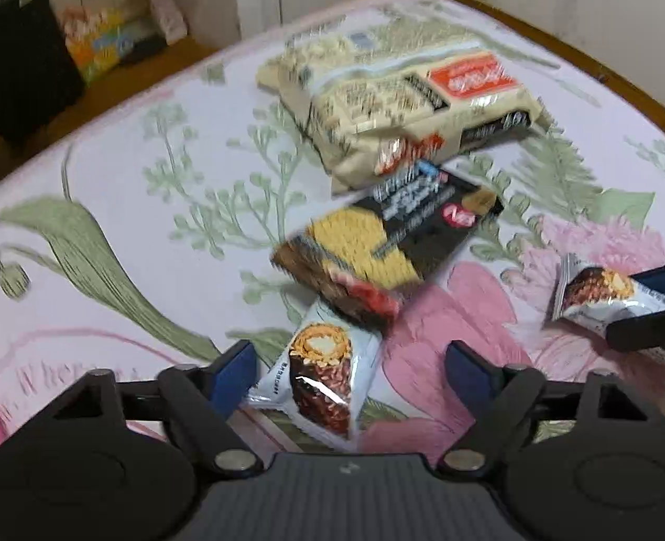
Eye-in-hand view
Query: Which is further into the scene, the surface at (x=423, y=257) or the surface at (x=459, y=260)?
Result: surface at (x=459, y=260)
Query: Verify: the surface at (x=251, y=204) has smaller depth from the camera than the surface at (x=135, y=406). Answer yes or no.
Result: No
Query: Say which is nearer to the lens: the surface at (x=192, y=3) or the surface at (x=209, y=282).
Result: surface at (x=209, y=282)
